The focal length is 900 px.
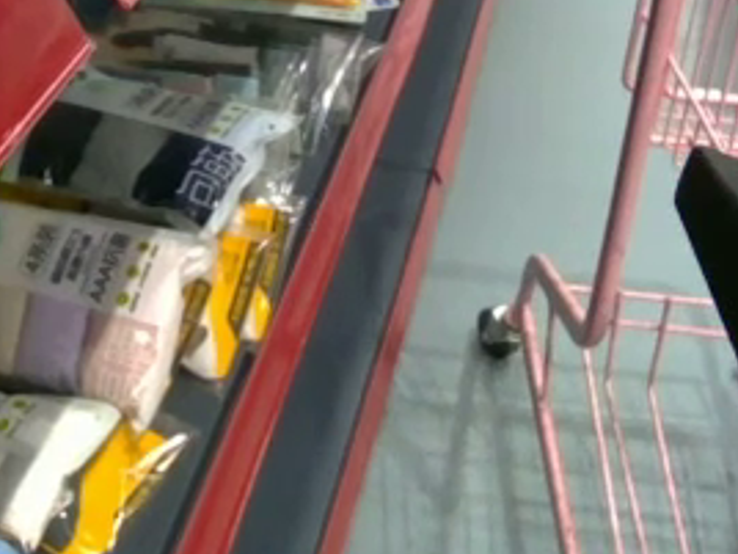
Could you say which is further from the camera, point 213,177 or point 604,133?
point 604,133

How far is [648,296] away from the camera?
1322mm

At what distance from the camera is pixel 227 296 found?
629mm

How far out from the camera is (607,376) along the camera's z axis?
4.070 ft

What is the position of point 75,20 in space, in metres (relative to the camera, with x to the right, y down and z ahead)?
(-0.075, -0.065, 0.223)

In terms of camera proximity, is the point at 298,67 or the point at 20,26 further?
the point at 298,67

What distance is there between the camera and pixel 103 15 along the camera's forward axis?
234mm

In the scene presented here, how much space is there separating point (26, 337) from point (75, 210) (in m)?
0.097

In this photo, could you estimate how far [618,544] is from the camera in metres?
1.087

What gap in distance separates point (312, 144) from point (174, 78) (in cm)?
13.2

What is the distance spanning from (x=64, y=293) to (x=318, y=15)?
45.3cm

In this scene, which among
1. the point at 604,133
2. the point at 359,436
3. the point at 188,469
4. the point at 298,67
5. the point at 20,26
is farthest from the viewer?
the point at 604,133

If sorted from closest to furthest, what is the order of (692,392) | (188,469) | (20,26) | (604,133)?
(20,26) < (188,469) < (692,392) < (604,133)

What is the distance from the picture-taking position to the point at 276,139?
0.682 metres

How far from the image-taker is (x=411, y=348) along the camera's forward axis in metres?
1.267

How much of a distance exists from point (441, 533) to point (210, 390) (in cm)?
57.4

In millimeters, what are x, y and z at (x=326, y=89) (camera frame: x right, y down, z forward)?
(-40, -168, 819)

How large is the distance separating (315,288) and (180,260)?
15.7cm

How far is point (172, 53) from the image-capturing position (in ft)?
2.605

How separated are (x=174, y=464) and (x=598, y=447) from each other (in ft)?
2.387

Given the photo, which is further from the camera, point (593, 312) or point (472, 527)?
point (472, 527)

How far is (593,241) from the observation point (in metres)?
1.442

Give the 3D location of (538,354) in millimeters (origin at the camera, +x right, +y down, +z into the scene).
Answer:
(201, 93, 1149)
